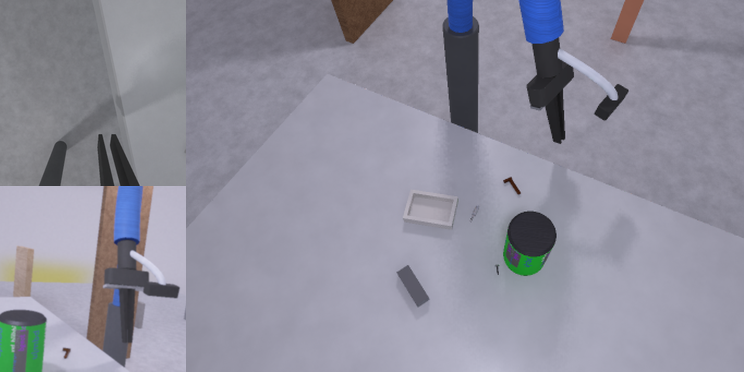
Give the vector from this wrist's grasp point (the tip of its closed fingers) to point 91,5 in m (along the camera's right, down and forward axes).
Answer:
(-0.028, -0.614, 0.657)

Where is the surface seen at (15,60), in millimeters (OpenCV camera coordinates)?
(-513, -212, 734)

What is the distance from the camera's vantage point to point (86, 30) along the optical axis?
782mm

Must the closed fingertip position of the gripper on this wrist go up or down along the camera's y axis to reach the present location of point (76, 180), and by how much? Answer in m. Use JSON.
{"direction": "down", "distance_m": 0.577}

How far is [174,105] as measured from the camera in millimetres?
160

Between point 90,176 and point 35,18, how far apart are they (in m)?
1.147

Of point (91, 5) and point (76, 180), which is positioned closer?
point (91, 5)

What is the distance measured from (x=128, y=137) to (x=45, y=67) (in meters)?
0.743

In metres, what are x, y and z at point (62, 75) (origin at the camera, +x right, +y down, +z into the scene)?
(-0.210, -0.116, 0.782)

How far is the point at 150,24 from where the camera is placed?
5.86 inches

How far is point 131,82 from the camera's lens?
0.495 feet

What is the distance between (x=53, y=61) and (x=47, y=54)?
62 millimetres

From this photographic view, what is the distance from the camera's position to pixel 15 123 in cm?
76.2

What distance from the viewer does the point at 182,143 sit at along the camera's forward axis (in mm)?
165

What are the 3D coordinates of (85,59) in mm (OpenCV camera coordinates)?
(-55, -225, 795)

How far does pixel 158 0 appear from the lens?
0.486ft

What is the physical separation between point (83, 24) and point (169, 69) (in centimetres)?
76.8

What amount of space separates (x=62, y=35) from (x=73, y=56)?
14.9cm

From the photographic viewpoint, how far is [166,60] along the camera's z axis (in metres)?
0.155

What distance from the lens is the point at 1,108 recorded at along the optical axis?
0.742 m

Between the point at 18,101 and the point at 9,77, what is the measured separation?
171mm
